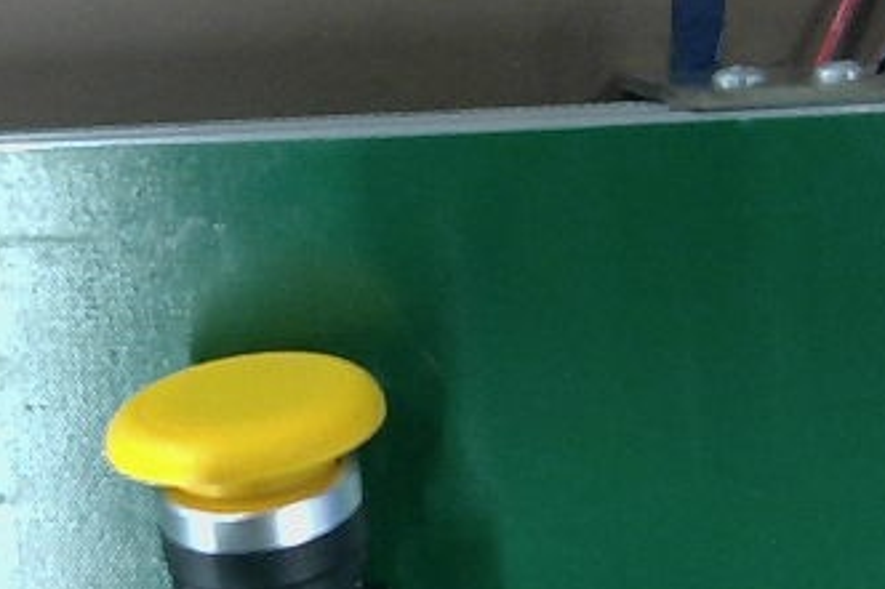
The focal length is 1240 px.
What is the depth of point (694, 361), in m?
0.19
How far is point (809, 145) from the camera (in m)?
0.18
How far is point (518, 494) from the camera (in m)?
0.19
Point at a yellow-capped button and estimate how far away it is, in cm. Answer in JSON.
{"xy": [243, 433], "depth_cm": 16.9}
